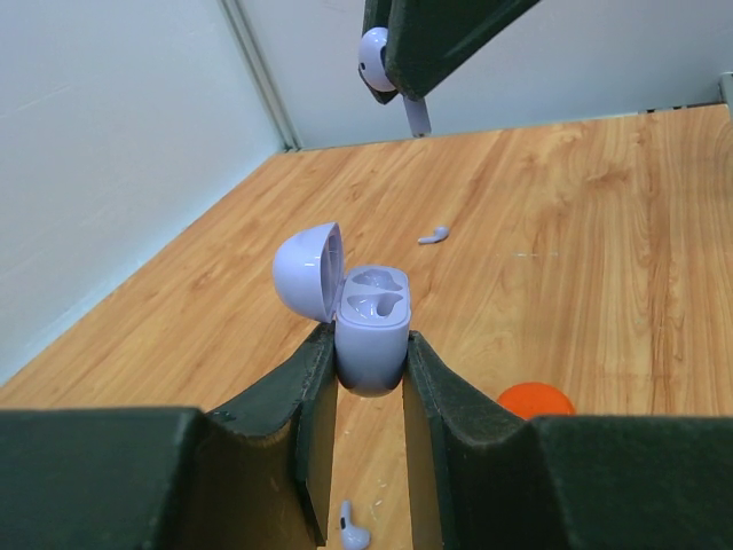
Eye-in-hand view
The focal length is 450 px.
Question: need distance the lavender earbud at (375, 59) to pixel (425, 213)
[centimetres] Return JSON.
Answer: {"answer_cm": 41.4}

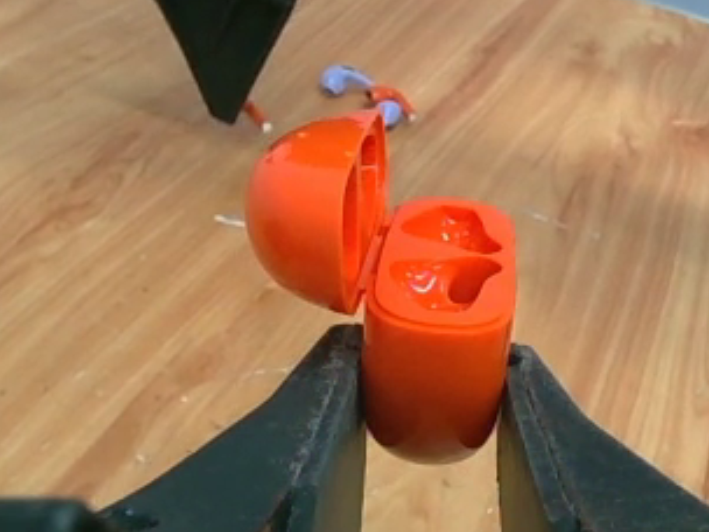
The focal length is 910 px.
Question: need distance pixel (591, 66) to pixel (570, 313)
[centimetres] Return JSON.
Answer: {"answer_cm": 23.5}

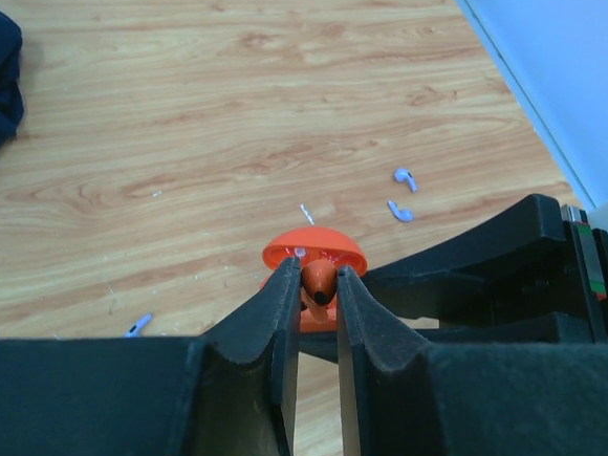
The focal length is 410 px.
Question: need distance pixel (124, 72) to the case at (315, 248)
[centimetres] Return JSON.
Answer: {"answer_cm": 41.4}

